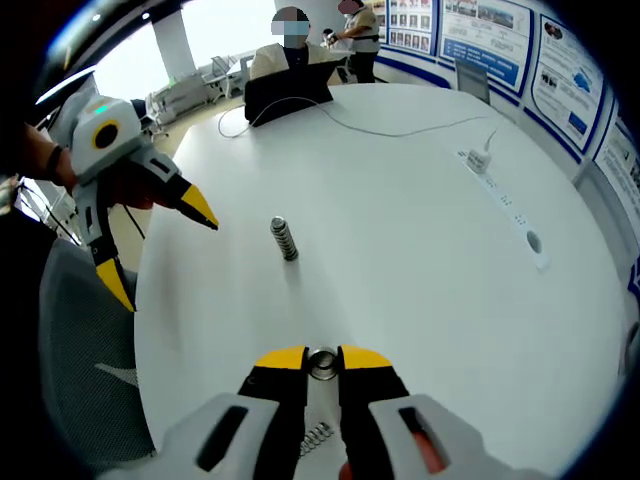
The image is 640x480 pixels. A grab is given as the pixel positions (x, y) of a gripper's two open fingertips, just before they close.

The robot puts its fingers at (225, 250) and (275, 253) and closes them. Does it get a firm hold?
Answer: No

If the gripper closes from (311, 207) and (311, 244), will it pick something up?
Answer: No

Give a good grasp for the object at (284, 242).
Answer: [[280, 266], [291, 220]]

